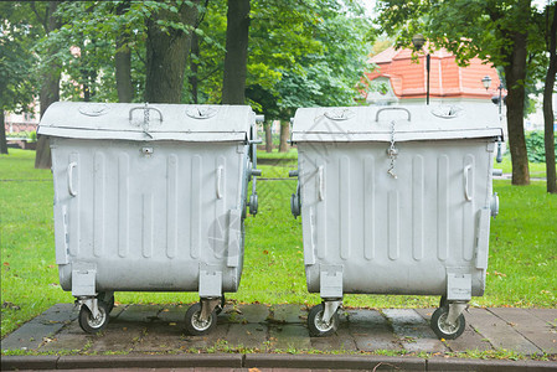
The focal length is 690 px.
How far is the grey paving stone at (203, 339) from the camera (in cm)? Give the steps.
Opposite edges: (183, 336), (226, 332)
Real size ≈ 32.7 cm
Apparent size = √((226 - 183)² + (336 - 332)²) = 43 px
Distance = focal length × real size / apparent size = 690 × 32.7 / 43 = 524.7 cm
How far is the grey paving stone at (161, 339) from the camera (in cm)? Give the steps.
Opposite edges: (138, 338), (182, 335)
Real size ≈ 32.9 cm
Apparent size = √((182 - 138)² + (338 - 335)²) = 44 px
Distance = focal length × real size / apparent size = 690 × 32.9 / 44 = 515.9 cm
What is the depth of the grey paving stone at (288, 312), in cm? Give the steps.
Opposite edges: (270, 312), (307, 312)
Real size ≈ 31.9 cm
Apparent size = 307 - 270 = 37 px
Distance = focal length × real size / apparent size = 690 × 31.9 / 37 = 594.9 cm
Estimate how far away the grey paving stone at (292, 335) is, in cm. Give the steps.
Opposite edges: (268, 339), (310, 338)
Real size ≈ 31.9 cm
Apparent size = √((310 - 268)² + (339 - 338)²) = 42 px
Distance = focal length × real size / apparent size = 690 × 31.9 / 42 = 524.1 cm
